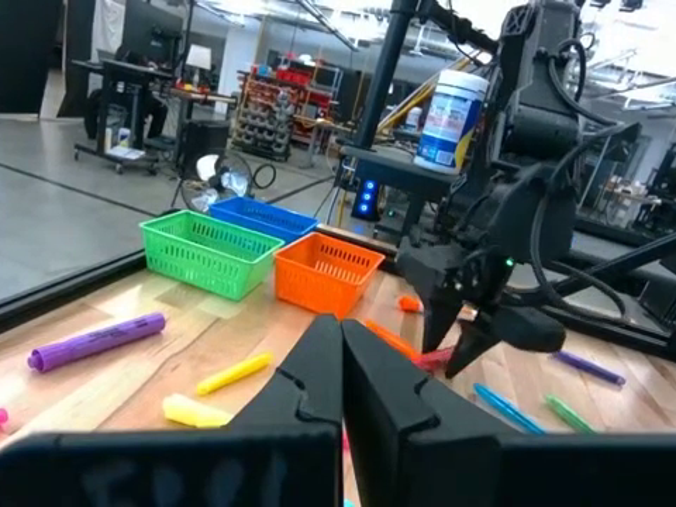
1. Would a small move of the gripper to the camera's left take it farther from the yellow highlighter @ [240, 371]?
no
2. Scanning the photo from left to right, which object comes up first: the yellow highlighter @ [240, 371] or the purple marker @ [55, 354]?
the purple marker
